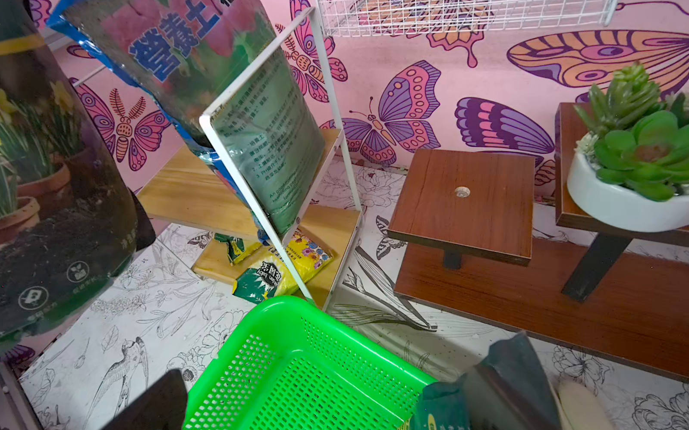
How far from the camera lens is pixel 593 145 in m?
0.22

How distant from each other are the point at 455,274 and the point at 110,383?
61.1 centimetres

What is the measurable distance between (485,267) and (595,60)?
0.969ft

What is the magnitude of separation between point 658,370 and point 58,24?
24.82 inches

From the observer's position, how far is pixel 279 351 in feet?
1.44

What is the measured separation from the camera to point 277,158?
0.923 ft

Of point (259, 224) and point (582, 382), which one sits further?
point (582, 382)

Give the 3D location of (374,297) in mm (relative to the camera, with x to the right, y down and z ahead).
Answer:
(48, 128, 486)

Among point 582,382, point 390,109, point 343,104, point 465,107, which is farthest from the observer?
point 343,104

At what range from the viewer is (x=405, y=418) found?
36.8 cm

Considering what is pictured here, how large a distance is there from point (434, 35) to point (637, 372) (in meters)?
0.50

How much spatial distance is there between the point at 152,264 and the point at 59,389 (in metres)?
0.25

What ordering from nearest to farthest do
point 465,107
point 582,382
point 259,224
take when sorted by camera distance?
point 259,224
point 582,382
point 465,107

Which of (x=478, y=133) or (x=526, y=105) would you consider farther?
(x=478, y=133)

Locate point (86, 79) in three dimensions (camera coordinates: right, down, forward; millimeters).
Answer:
(-523, -256, 562)

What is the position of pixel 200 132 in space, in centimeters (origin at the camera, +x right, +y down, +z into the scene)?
(-11.7, -6.2, 23.0)

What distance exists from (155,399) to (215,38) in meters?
0.26

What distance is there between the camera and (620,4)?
1.201ft

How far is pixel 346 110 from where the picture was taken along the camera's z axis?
2.139 feet

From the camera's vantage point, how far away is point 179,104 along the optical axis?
215 mm

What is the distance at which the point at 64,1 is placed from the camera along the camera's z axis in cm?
16.5

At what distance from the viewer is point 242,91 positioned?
243 mm

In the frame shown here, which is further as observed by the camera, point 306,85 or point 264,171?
point 306,85
